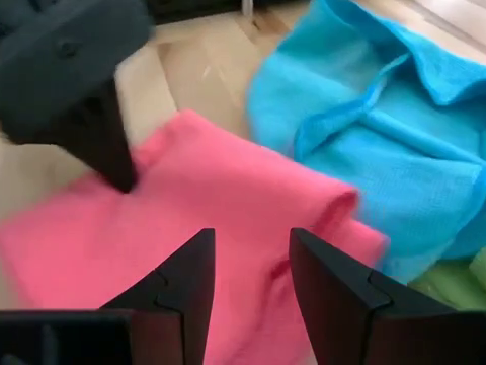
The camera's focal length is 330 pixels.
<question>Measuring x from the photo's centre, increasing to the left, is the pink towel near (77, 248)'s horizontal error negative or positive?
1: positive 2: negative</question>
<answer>1</answer>
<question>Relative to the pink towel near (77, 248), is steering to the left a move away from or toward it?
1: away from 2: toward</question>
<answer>2</answer>
